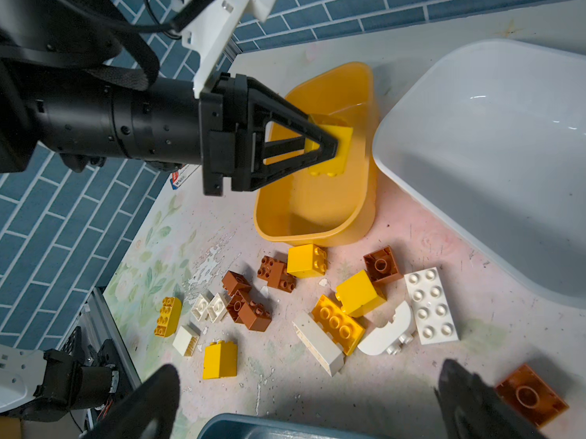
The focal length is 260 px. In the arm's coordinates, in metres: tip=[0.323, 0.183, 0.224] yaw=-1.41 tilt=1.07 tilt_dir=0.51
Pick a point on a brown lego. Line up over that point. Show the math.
Brown lego: at (523, 390)
Where the gripper would land: (417, 377)
Gap right in the picture ≈ 0.079 m
Gap up in the picture ≈ -0.009 m
Picture right, in the arm's axes = (cos(yaw), sin(yaw)) = (cos(-1.41), sin(-1.41)) = (0.160, -0.987)
Picture up, in the arm's axes = (-sin(yaw), cos(yaw)) = (0.987, 0.160)
Move = gap right × picture right + gap up × picture up = 0.079 × (0.160, -0.987) + (-0.009) × (0.987, 0.160) = (0.004, -0.079) m
New position = tip + move = (0.323, 0.183) + (0.004, -0.079) = (0.327, 0.104) m
Distance to move = √(0.004² + (-0.079)²) = 0.079 m
Already lined up (within 0.02 m)? 0.079 ≥ 0.02, so no
